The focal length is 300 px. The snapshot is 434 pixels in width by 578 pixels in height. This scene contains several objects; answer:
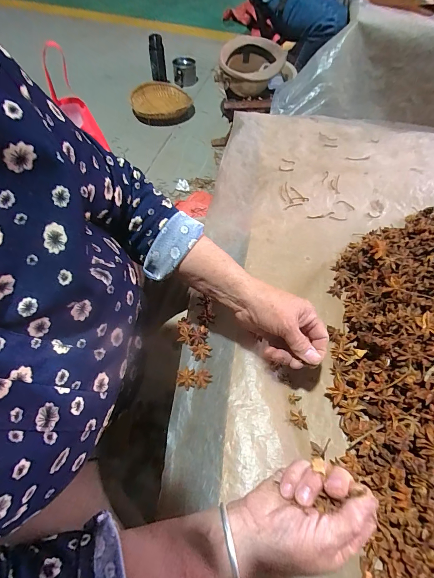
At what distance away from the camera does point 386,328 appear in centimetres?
39.7

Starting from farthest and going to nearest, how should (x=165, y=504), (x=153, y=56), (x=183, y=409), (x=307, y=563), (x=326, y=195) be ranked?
(x=153, y=56)
(x=326, y=195)
(x=183, y=409)
(x=165, y=504)
(x=307, y=563)

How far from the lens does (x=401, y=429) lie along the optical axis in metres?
0.342

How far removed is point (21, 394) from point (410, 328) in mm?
420

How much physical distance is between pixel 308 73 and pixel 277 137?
581mm

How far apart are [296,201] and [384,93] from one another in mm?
920

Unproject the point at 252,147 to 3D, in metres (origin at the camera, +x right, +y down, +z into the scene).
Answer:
(0.084, -0.330, 0.694)

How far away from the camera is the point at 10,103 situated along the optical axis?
181 millimetres

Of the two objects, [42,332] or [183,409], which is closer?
[42,332]

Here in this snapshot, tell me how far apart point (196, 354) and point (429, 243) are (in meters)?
0.407

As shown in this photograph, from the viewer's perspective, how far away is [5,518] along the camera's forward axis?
7.90 inches

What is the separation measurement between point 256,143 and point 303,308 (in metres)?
0.512

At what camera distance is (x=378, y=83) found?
3.616 ft

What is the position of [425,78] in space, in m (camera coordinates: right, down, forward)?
(0.742, -0.750, 1.062)

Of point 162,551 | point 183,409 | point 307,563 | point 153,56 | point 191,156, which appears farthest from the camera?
point 153,56

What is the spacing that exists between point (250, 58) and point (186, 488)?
1430 mm

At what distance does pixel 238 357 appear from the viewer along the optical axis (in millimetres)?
410

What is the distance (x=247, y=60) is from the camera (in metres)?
1.192

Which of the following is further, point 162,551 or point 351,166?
point 351,166

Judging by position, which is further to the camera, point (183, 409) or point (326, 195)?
point (326, 195)

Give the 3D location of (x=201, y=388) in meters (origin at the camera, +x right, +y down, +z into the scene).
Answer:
(-0.021, 0.137, 0.409)

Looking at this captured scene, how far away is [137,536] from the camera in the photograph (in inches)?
10.41

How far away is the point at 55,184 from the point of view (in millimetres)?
204
